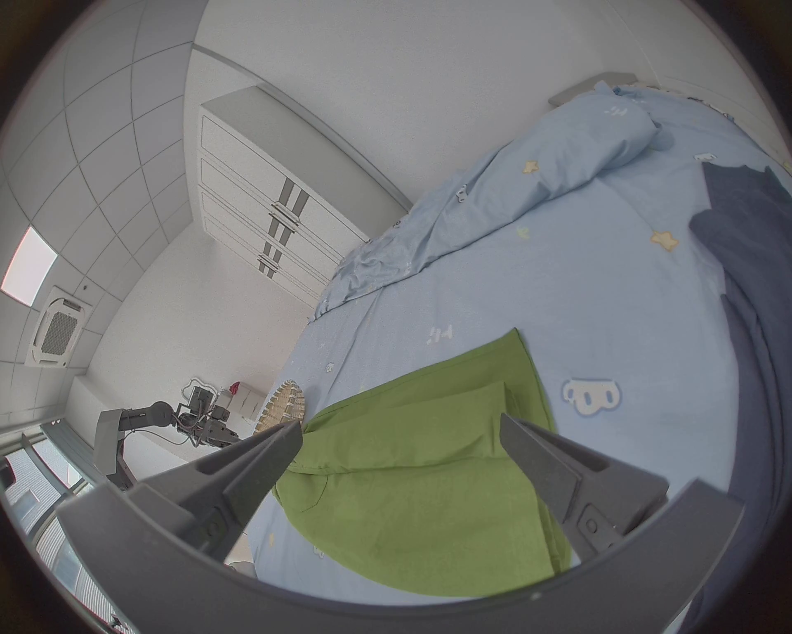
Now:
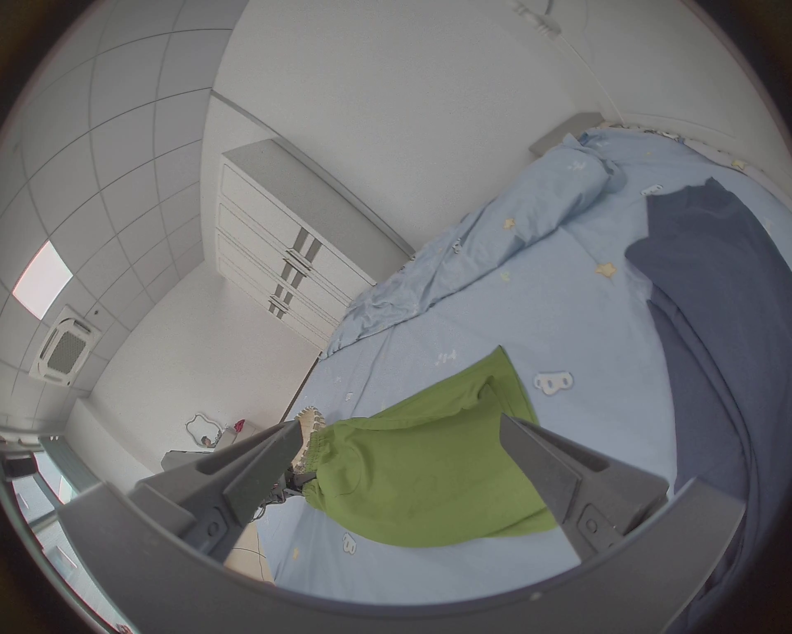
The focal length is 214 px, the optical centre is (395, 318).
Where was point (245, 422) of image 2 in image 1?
[240, 384]
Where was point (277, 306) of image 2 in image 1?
[267, 265]
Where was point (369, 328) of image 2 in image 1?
[357, 289]
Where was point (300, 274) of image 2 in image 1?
[287, 230]
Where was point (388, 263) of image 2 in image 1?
[384, 218]
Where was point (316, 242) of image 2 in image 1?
[303, 193]
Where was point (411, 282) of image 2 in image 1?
[405, 236]
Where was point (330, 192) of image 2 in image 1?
[320, 140]
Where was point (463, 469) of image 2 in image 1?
[450, 499]
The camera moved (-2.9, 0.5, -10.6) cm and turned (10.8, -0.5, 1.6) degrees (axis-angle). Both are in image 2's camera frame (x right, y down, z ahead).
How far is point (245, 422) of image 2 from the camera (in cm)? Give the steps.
Match in image 1: (240, 384)
Lens distortion: too large to triangulate
Estimated depth ≈ 252.9 cm
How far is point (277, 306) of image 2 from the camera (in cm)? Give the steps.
Match in image 1: (267, 265)
Lens distortion: too large to triangulate
Estimated depth ≈ 218.5 cm
